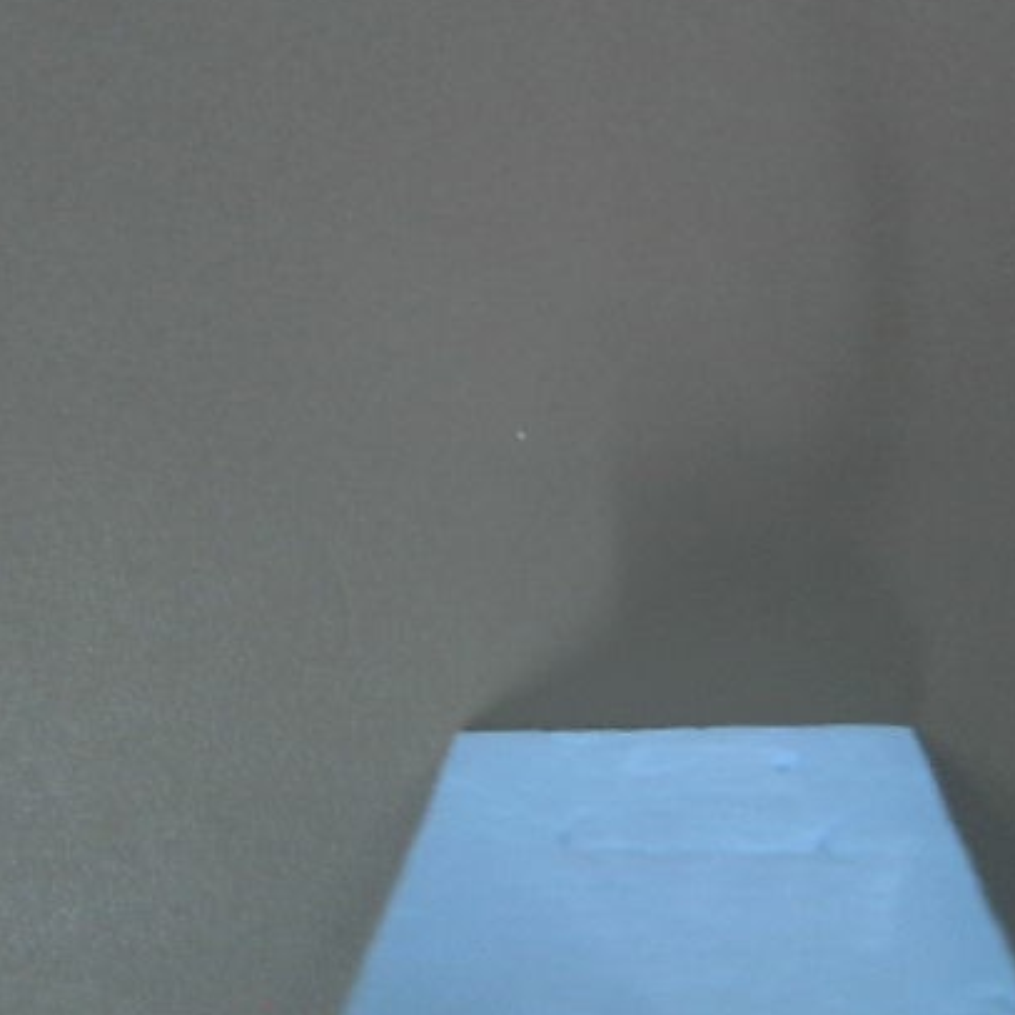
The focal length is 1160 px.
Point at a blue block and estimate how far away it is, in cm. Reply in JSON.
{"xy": [644, 871], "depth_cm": 12.3}
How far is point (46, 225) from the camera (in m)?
0.149
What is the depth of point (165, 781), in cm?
16.4
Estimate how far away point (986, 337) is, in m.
0.145
